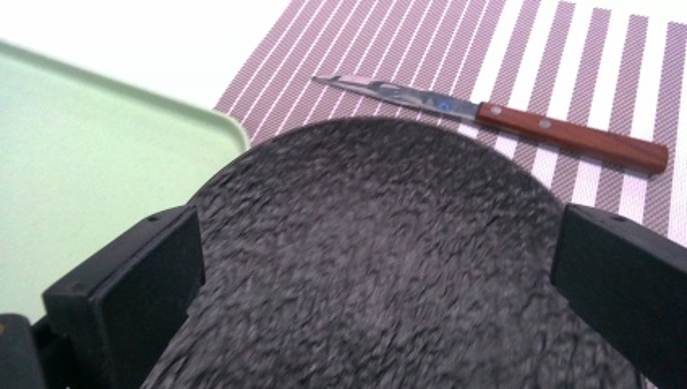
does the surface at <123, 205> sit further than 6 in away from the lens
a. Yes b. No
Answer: a.
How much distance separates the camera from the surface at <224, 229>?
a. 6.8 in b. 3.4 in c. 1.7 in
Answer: a.
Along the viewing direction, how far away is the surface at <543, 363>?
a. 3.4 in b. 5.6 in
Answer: b.
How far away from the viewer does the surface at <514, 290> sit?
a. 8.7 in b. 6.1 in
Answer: b.
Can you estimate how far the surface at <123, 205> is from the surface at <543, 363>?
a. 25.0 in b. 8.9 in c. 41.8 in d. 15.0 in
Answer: b.
